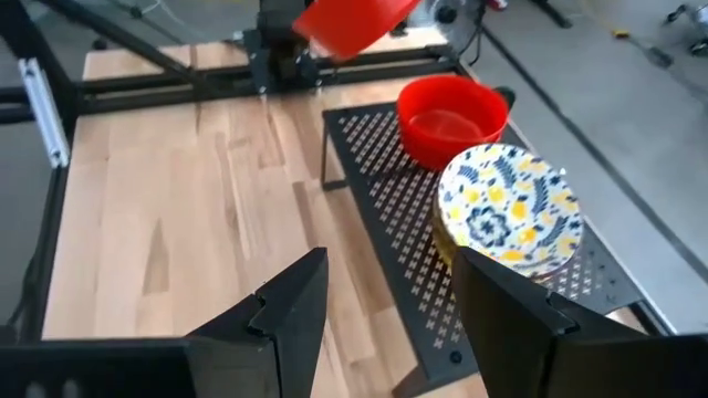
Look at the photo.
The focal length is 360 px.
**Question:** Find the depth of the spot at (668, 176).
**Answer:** approx. 206.9 cm

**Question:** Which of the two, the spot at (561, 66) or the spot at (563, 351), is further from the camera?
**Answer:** the spot at (561, 66)

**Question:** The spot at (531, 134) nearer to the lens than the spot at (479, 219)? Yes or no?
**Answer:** no

